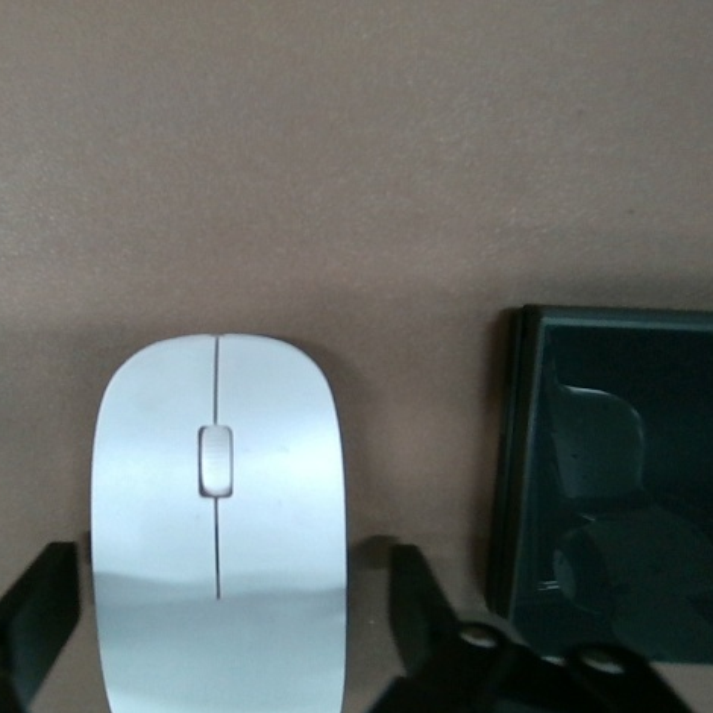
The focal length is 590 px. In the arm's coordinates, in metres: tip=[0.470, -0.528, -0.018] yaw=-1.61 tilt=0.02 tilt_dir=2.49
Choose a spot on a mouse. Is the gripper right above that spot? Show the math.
Mouse: at (219, 524)
Going straight down, the gripper lands at: (234, 592)
Error right in the image ≈ 0.001 m
Error up in the image ≈ 0.034 m
Image right, in the arm's axes = (cos(yaw), sin(yaw)) = (cos(-1.61), sin(-1.61)) = (-0.039, -0.999)
Image up, in the arm's axes = (-sin(yaw), cos(yaw)) = (0.999, -0.039)
Move = error right * image right + error up * image up = 0.001 * (-0.039, -0.999) + 0.034 * (0.999, -0.039) = (0.034, -0.002) m
Target = tip + move = (0.470, -0.528) + (0.034, -0.002) = (0.504, -0.530) m
Distance to move = sqrt(0.034^2 + (-0.002)^2) = 0.034 m
Lined up (within 0.02 m)? 0.034 >= 0.02, so no
